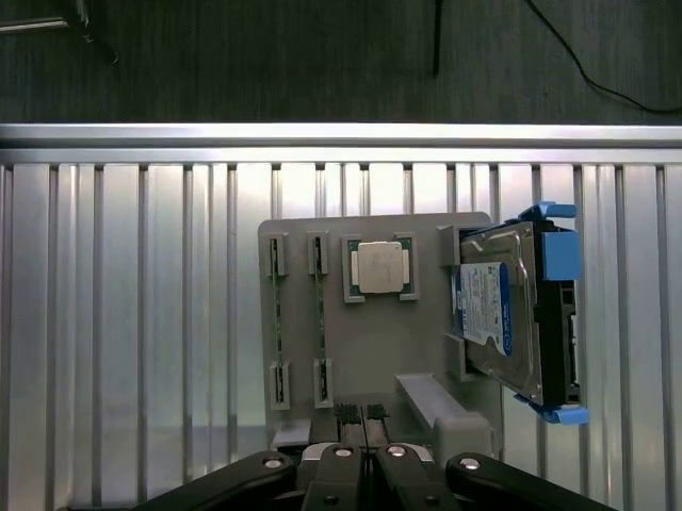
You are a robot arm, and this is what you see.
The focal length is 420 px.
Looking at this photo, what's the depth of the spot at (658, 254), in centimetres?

39.0 cm

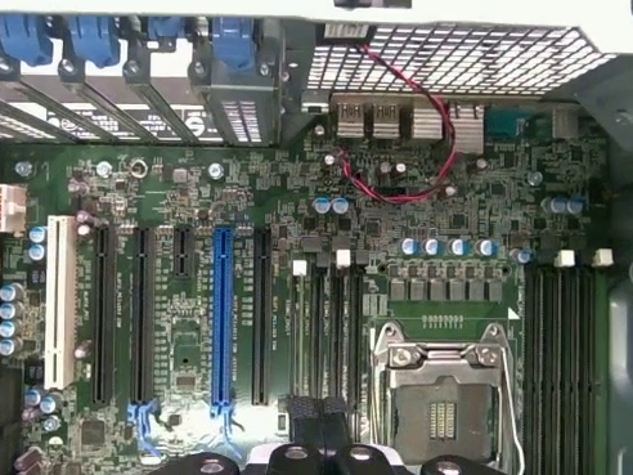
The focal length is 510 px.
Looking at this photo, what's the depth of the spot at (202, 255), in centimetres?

26.4 cm

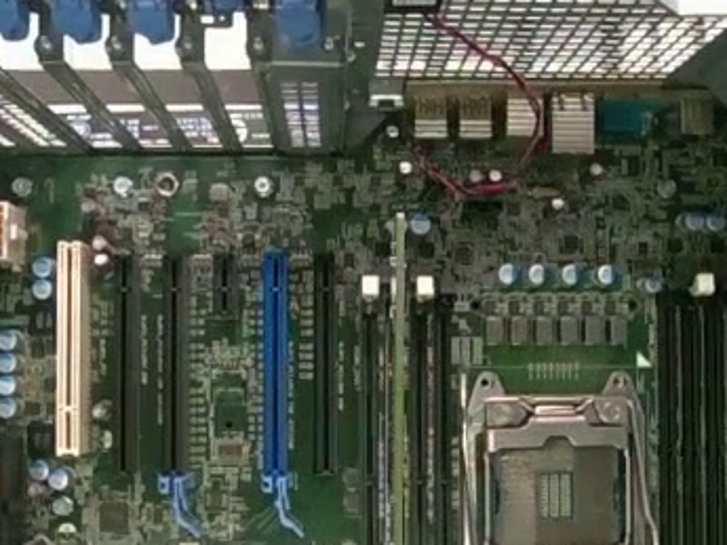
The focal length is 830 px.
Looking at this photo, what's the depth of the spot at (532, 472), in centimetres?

34.1 cm

